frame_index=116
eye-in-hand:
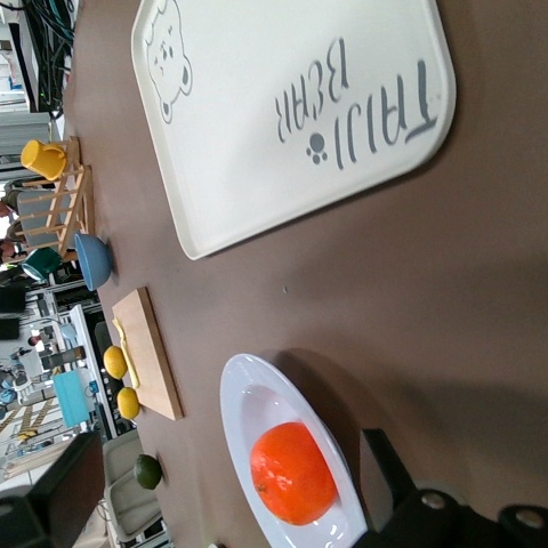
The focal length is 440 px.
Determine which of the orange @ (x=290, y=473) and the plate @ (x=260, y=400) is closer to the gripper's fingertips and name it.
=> orange
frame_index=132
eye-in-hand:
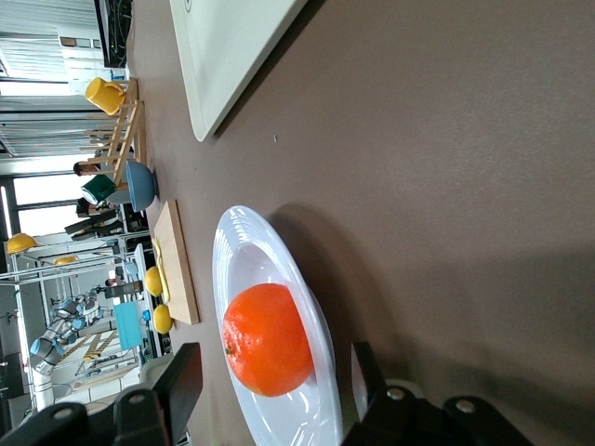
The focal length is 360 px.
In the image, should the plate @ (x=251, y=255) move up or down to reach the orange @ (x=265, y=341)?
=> down
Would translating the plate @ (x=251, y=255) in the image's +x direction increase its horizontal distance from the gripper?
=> No
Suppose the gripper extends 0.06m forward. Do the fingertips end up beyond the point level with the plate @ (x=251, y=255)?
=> No
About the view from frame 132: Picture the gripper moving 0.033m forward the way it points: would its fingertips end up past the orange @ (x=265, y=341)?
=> No
